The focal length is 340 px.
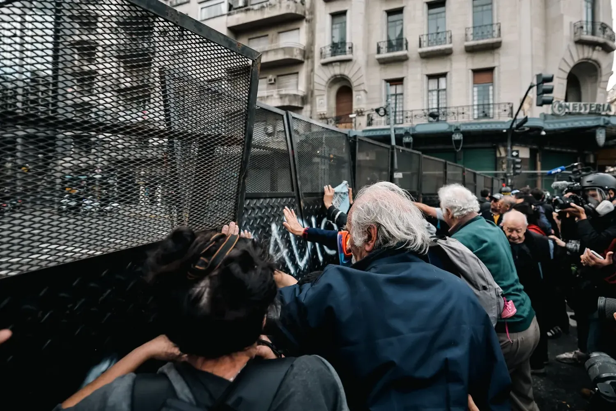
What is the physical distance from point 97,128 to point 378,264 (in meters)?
1.19

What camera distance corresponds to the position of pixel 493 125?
1967cm

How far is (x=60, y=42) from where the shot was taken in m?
1.08

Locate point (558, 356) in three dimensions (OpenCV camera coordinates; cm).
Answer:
(309, 186, 421)

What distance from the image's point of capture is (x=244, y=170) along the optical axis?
1.94 metres

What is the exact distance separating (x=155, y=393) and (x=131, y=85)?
1.06 meters

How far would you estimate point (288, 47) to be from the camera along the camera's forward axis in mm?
23078

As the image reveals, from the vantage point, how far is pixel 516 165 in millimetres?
16484

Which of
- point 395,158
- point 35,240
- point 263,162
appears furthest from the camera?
point 395,158

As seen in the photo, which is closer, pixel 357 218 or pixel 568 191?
pixel 357 218

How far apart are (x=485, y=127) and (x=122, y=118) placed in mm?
21827

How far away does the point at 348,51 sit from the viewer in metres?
22.4

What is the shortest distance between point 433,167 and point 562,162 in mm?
20234

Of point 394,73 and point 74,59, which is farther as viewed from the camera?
point 394,73

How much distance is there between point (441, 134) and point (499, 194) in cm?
1380

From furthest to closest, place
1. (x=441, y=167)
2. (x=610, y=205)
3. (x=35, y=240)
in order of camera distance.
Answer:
(x=441, y=167) → (x=610, y=205) → (x=35, y=240)

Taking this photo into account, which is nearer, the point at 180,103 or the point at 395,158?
the point at 180,103

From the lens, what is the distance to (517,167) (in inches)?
650

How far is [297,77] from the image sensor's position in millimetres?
24156

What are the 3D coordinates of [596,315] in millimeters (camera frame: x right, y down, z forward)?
(2797, 1060, 3309)

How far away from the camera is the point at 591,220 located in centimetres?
363

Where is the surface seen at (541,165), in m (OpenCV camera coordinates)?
(14.67, -2.54, 21.44)

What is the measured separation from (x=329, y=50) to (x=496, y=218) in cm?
1995
